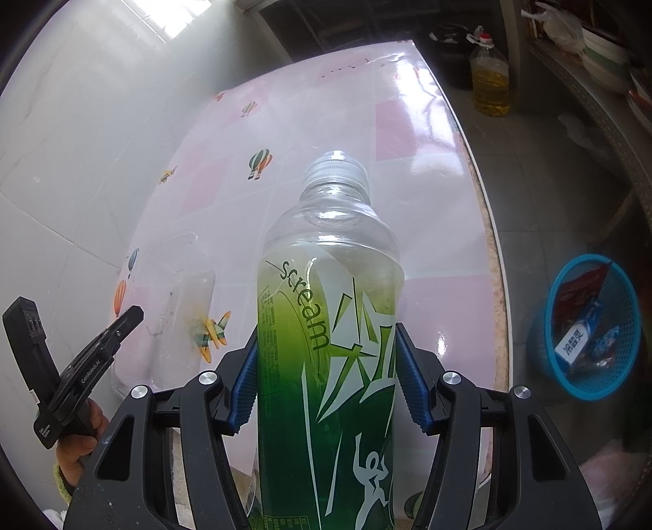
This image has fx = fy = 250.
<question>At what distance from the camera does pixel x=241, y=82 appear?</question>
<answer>26.5 in</answer>
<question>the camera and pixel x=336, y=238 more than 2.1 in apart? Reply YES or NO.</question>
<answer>YES</answer>
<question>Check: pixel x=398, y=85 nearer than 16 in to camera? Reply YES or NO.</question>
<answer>YES</answer>
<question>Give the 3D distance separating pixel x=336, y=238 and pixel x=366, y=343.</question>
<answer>1.7 in</answer>
